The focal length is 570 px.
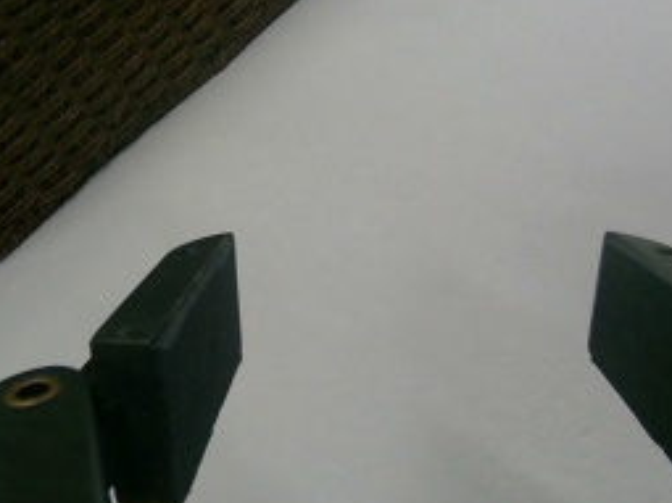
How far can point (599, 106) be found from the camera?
0.793 feet

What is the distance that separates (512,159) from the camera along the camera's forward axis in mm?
243

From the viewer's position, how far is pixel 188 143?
0.345 metres

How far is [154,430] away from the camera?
73mm

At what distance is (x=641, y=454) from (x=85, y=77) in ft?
1.089

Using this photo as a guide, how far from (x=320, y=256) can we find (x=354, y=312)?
3.6 centimetres

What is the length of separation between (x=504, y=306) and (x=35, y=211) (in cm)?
28.5

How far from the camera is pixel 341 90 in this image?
31.8cm

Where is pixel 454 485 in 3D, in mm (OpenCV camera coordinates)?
(37, 73, 177)

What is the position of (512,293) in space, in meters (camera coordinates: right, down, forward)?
(0.065, 0.015, 0.207)

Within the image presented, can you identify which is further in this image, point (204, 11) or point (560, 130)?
point (204, 11)

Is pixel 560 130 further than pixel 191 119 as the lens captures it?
No

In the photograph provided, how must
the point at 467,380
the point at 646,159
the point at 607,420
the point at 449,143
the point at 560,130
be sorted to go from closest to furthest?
1. the point at 607,420
2. the point at 467,380
3. the point at 646,159
4. the point at 560,130
5. the point at 449,143

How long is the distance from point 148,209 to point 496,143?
0.190 m

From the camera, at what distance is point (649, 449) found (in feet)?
0.529

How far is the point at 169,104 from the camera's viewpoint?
371mm

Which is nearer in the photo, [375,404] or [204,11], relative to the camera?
[375,404]

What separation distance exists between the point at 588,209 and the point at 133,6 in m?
0.276

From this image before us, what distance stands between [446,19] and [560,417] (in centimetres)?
23.4

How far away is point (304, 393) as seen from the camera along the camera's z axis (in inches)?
8.55

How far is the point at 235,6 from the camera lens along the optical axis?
0.371 m

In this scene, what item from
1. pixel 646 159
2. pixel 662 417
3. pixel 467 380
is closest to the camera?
pixel 662 417

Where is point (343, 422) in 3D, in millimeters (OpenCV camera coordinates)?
(3, 61, 204)
